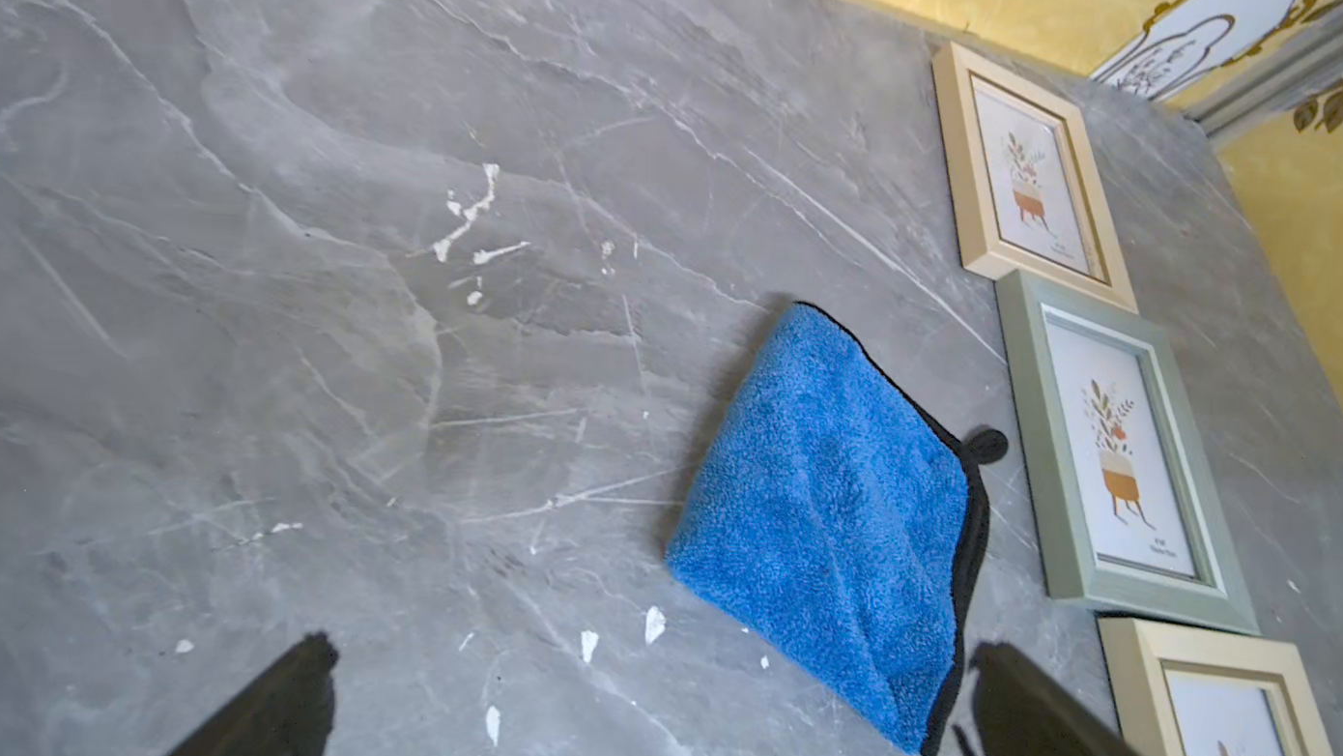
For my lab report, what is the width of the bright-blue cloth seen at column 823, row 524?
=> About 14.8 cm.
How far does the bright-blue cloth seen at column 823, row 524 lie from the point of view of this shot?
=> About 29.7 cm.
